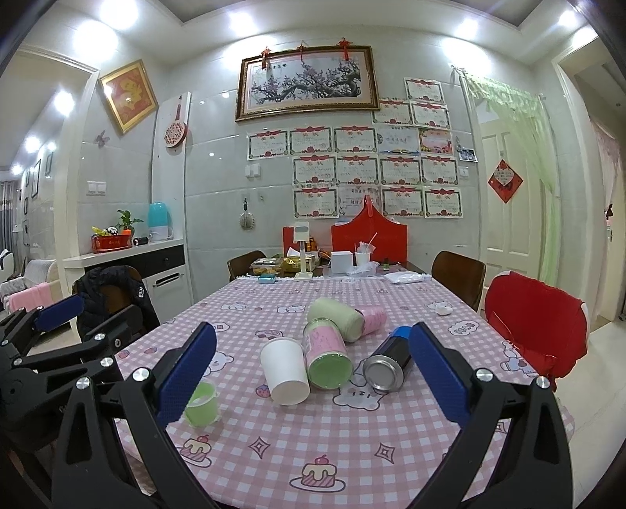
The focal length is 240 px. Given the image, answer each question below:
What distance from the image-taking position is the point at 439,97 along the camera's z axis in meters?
1.20

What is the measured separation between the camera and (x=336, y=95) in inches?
50.94

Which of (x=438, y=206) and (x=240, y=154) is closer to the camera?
(x=438, y=206)

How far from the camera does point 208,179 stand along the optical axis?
1503 mm

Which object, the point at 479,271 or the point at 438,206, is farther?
the point at 438,206

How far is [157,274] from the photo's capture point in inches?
50.99

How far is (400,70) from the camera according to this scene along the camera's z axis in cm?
120.6

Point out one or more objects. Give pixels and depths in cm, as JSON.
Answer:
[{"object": "blue metal can", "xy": [389, 364], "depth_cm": 28.7}, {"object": "pink cup", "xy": [372, 318], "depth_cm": 47.3}, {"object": "pale green cylinder", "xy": [335, 319], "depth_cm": 44.8}, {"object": "white paper cup", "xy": [285, 370], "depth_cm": 29.1}, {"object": "pink-and-green tumbler", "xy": [326, 358], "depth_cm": 31.0}]

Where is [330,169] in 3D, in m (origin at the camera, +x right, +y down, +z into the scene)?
(0.111, -0.521, 1.395)

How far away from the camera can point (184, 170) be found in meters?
1.50

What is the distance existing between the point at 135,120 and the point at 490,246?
3.27m

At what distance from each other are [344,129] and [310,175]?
371 millimetres

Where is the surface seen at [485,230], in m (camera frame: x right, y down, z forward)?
(1.160, -0.171, 1.306)

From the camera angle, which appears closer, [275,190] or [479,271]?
[479,271]

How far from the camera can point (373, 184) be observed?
1.37 meters

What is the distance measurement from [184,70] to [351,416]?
7.913 ft

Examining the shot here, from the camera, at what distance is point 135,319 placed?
0.409ft

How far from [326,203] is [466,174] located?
3.118 feet
